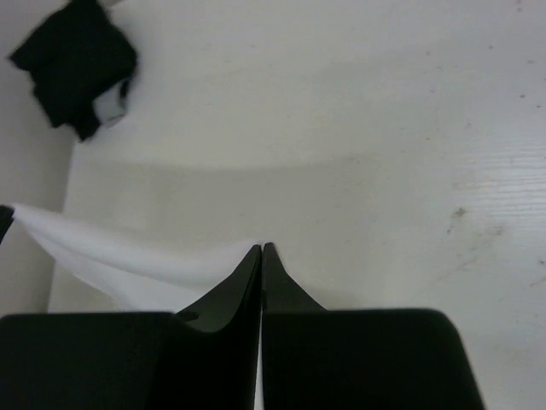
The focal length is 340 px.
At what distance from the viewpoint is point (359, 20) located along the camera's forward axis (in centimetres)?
37.1

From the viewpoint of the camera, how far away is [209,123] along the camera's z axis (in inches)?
18.98

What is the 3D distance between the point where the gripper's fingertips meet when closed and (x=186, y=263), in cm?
13.0

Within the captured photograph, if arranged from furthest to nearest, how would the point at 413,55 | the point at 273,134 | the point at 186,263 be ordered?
the point at 273,134
the point at 413,55
the point at 186,263

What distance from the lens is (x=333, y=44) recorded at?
0.385 metres

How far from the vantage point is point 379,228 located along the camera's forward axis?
0.327m

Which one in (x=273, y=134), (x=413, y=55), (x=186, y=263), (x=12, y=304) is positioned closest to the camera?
(x=186, y=263)

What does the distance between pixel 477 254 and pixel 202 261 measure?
225 millimetres

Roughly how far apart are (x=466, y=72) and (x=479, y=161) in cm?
8.5

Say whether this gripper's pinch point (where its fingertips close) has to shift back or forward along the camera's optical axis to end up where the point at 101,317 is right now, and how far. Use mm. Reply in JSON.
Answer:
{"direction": "back", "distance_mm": 115}

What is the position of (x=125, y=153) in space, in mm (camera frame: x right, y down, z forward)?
(-263, -97, 592)

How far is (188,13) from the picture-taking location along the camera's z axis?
550 mm

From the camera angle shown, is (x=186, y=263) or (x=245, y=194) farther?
(x=245, y=194)

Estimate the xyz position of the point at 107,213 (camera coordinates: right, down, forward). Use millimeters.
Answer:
(-300, 9, 598)

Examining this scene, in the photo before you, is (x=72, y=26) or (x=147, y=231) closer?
(x=147, y=231)

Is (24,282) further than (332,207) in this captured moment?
Yes

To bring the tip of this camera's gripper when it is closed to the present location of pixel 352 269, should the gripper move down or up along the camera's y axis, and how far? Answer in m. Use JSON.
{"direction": "down", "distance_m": 0.042}

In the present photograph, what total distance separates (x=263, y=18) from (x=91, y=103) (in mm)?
357

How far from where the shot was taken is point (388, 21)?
352mm

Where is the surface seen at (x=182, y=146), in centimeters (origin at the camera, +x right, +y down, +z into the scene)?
(-14.0, -9.3, 50.9)

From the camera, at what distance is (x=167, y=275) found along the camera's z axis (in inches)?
10.68

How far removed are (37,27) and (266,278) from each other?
72.5cm

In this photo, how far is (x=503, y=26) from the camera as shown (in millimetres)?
291

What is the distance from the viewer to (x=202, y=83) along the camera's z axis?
50.3 centimetres

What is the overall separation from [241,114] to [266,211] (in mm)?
141

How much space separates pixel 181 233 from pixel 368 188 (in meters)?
0.277

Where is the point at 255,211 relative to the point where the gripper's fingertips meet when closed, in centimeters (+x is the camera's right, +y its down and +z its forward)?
(-1.8, -1.5, 26.4)
